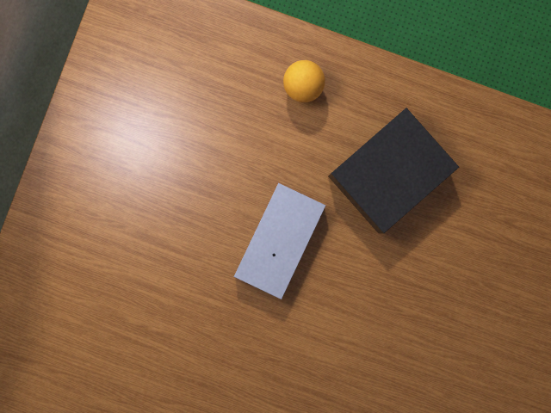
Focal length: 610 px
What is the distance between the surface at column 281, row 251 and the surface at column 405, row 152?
248 mm.
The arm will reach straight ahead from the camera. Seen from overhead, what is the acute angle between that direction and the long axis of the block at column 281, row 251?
26°.
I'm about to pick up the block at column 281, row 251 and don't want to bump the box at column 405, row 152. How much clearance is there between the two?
37 mm.
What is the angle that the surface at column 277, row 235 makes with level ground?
0°.
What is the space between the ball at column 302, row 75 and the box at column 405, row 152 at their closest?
106 mm.
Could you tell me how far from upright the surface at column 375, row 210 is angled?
90°.
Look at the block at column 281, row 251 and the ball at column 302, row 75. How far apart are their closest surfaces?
135 mm.
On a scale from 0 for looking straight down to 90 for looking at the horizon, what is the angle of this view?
2°.
